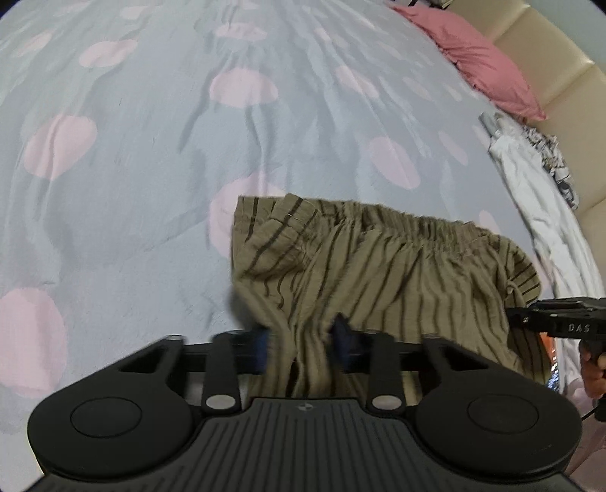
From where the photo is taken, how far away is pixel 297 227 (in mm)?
174

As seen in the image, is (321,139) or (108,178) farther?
(321,139)

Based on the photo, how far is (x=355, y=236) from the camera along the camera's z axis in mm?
193

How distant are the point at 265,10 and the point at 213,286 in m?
0.518

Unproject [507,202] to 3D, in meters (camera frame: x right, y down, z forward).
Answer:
(0.377, -0.093, 0.427)

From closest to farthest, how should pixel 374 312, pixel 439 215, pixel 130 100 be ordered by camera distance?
pixel 374 312 → pixel 130 100 → pixel 439 215

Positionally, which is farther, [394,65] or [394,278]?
[394,65]

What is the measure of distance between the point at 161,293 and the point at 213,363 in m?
0.115

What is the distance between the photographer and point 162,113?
21.9 centimetres

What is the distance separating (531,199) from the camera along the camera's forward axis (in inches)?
16.43

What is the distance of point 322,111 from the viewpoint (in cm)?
30.1

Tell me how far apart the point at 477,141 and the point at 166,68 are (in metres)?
0.570

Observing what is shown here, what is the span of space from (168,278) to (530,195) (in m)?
0.603

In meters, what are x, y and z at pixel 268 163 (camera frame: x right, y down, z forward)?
(-0.033, -0.079, 0.242)

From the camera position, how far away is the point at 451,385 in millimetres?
61

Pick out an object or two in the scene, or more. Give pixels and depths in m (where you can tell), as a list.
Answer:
- beige headboard (561,76)
- pink pillow (481,64): 0.661 m
- bedsheet (152,189): 0.192 m

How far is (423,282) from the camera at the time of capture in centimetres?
19.2

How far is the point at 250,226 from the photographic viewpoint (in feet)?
0.564
